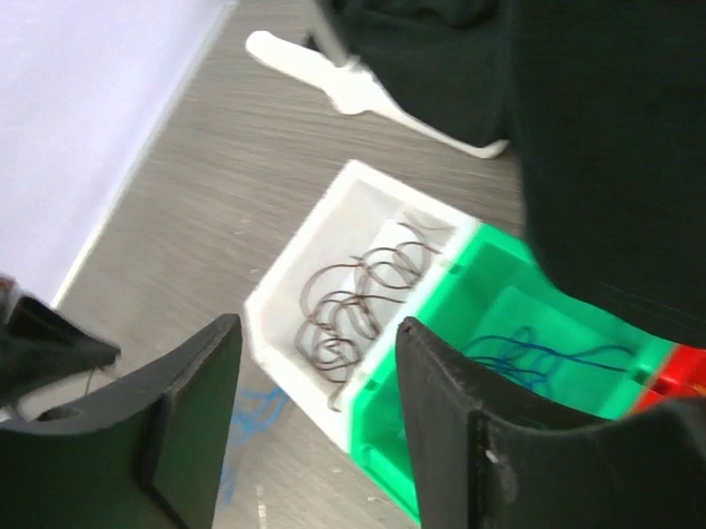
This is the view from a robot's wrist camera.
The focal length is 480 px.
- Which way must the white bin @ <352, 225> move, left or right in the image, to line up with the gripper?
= left
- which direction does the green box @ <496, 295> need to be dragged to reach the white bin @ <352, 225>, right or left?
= left
